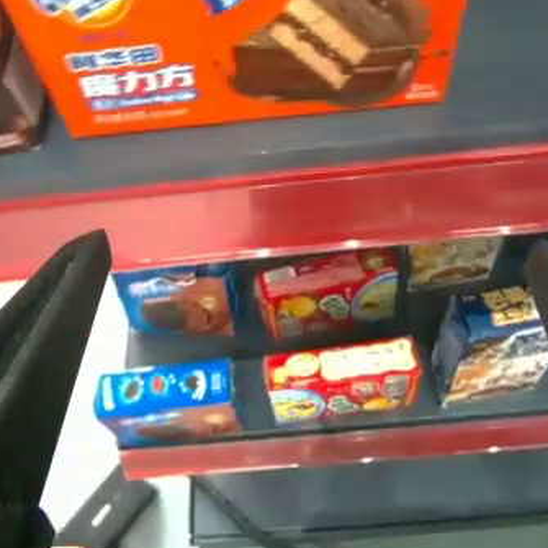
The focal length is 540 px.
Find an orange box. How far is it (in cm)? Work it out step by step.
Location: (164, 56)
Edge pixels: (33, 60), (452, 60)
Span in the image = 452 - 33 = 419 px
True span ~ 17.2 cm
Distance = focal length * true span / span in the image = 540 * 17.2 / 419 = 22.2 cm
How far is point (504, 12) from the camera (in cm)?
27.7
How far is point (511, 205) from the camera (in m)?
0.24
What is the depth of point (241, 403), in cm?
57.9
